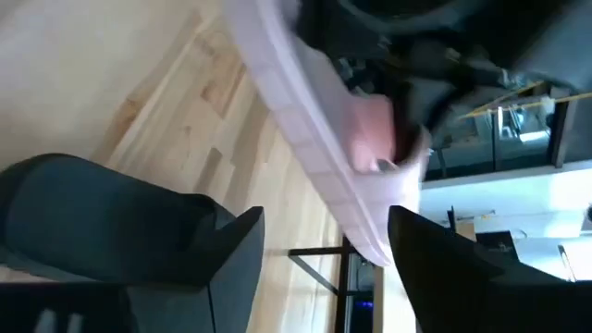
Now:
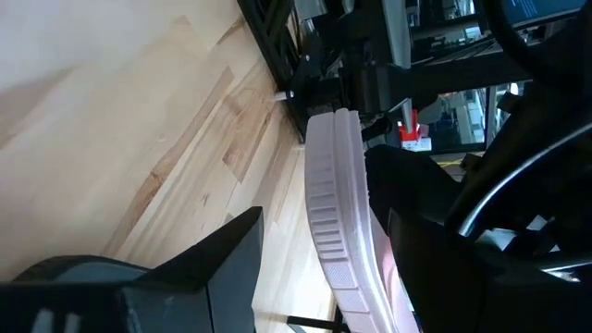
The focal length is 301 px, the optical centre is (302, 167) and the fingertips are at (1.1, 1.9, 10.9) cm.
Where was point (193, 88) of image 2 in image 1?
[161, 25]
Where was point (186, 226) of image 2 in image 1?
[170, 152]
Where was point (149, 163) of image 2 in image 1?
[124, 90]
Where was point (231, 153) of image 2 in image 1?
[210, 90]
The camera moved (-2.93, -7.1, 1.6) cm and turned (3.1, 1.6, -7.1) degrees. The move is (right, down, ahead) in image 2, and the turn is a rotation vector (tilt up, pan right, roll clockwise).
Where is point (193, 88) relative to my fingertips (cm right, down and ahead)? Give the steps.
In image 1: (161, 25)
Lens distortion: small
Corrected for the turn = (161, 25) rotated by (-3.1, -1.6, 7.1) degrees = (172, 26)
Disparity in y = 26 − 88 = -62 px
Pixels from centre = 26 − 167 = -141 px
Depth = (focal length × move down − pixels from centre × move ahead) ÷ disparity = (301 × (-7.1) − (-141) × 1.6) ÷ (-62) = (-2137.1 − (-225.6)) ÷ (-62) = -1911.5 ÷ (-62) = 30.8 cm
Right of the camera = (x − centre x) × depth ÷ focal length = (193 − 302) × 30.8 ÷ 301 = -11.2 cm
Down from the camera = (y − centre y) × depth ÷ focal length = (88 − 167) × 30.8 ÷ 301 = -8.1 cm
Offset = (right, down, depth) − fingertips = (-11.2, -8.1, 30.8) − (1.1, 1.9, 10.9) = (-12.3, -10.0, 19.9) cm
Between the fingers? no
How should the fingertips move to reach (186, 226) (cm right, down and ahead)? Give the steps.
In image 1: (170, 152)
Lens distortion: small
Corrected for the turn = (170, 152) rotated by (-3.1, -1.6, 7.1) degrees = (162, 151)
Disparity in y = 151 − 226 = -75 px
Pixels from centre = 151 − 167 = -16 px
Depth = (focal length × move down − pixels from centre × move ahead) ÷ disparity = (301 × (-7.1) − (-16) × 1.6) ÷ (-75) = (-2137.1 − (-25.6)) ÷ (-75) = -2111.5 ÷ (-75) = 28.2 cm
Right of the camera = (x − centre x) × depth ÷ focal length = (186 − 302) × 28.2 ÷ 301 = -10.9 cm
Down from the camera = (y − centre y) × depth ÷ focal length = (226 − 167) × 28.2 ÷ 301 = 5.5 cm
Offset = (right, down, depth) − fingertips = (-10.9, 5.5, 28.2) − (1.1, 1.9, 10.9) = (-12.0, 3.6, 17.3) cm
Between the fingers? no
